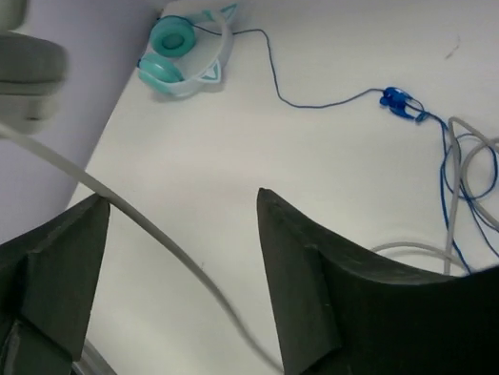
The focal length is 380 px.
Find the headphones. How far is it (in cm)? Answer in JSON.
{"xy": [173, 33], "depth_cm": 72.4}
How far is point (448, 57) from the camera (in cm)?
39.8
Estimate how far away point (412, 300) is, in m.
0.044
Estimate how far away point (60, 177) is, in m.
0.874
